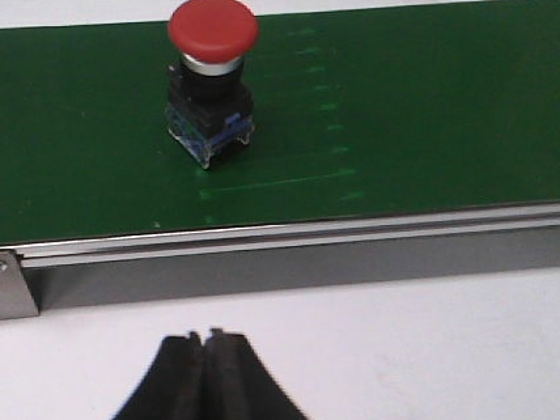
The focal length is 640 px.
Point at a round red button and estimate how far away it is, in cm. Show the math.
Pixel: (215, 29)
Opposite edges: (177, 10), (250, 47)
Size in the image = √((250 − 177)² + (47 − 10)²) = 82 px
Real size ≈ 3.5 cm
Depth = focal length × real size / size in the image = 640 × 3.5 / 82 = 27.3 cm
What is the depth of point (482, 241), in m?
0.388
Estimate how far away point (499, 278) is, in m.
0.374
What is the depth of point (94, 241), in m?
0.301
